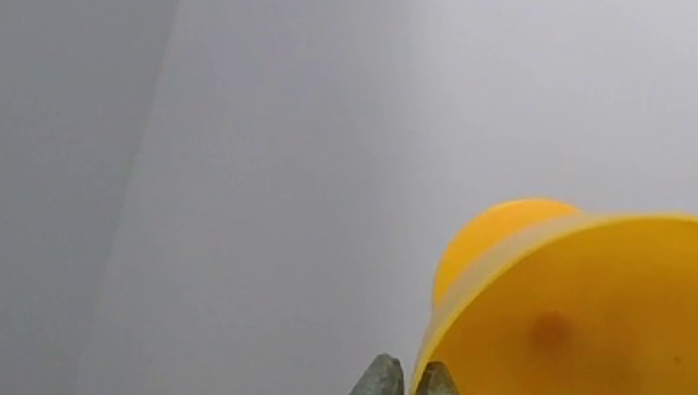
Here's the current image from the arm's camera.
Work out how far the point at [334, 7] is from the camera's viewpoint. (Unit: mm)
762 millimeters

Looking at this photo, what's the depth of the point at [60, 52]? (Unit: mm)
758 millimeters

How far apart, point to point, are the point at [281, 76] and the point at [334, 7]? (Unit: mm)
86 millimeters

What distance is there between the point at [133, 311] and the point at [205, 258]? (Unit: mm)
119 millimeters

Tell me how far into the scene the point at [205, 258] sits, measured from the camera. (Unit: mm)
831 millimeters

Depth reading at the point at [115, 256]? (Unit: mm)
894 millimeters

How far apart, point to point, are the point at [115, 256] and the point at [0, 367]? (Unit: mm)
164 millimeters

